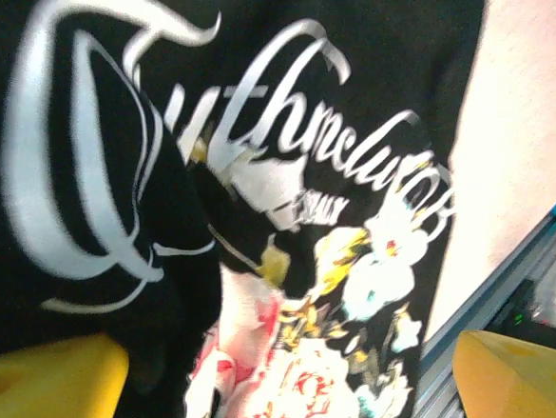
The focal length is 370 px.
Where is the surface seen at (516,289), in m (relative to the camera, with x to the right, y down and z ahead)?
(0.270, 0.092, 0.410)

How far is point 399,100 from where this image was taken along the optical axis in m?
0.170

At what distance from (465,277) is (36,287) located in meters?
0.307

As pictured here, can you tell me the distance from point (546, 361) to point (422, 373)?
0.223 metres

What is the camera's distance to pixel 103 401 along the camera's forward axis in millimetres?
84

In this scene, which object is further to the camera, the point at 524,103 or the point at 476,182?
the point at 524,103

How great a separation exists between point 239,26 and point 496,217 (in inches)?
12.35

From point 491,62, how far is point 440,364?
0.788 ft

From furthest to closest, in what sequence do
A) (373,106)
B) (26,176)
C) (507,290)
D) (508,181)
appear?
(507,290) → (508,181) → (373,106) → (26,176)

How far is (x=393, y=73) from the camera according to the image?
16.5 centimetres

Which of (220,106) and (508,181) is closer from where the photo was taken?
(220,106)

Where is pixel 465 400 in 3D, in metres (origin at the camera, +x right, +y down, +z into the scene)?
(0.046, 0.047, 0.088)

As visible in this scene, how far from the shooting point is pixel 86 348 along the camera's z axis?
3.14 inches

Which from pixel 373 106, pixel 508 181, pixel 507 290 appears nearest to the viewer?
pixel 373 106

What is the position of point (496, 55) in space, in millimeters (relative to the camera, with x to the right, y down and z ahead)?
(173, -121, 289)

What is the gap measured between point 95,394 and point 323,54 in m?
0.124

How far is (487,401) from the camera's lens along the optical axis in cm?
7.8

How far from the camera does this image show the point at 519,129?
13.74 inches

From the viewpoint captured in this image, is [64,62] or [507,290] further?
[507,290]

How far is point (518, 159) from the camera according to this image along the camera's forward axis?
358mm

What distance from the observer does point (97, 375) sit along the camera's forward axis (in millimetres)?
82

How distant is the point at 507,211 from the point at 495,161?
0.219ft

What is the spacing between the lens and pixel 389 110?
0.166m
